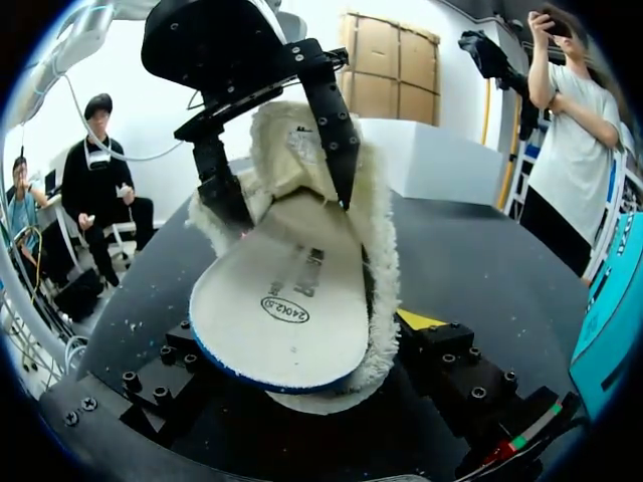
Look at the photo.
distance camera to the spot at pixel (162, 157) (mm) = 1235
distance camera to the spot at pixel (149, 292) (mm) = 129
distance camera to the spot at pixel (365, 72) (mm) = 1089
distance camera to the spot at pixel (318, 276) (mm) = 102
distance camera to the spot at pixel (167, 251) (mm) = 180
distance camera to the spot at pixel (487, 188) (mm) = 387
